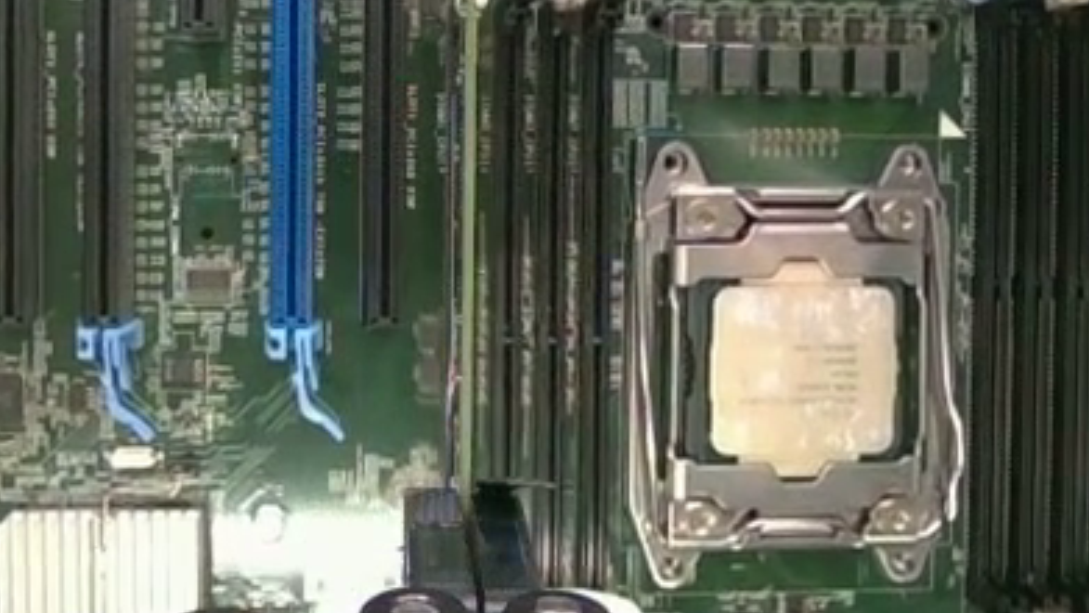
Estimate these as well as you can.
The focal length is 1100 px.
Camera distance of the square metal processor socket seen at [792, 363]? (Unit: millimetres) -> 250 millimetres.
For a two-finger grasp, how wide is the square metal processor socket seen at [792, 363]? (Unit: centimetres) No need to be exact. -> Best guess: 4 centimetres.
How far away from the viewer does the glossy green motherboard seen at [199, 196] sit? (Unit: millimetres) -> Its depth is about 249 millimetres.
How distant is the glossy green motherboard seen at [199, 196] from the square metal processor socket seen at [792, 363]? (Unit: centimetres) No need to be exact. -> About 14 centimetres, straight-line.
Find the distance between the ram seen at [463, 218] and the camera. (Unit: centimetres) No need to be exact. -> Somewhere near 25 centimetres.
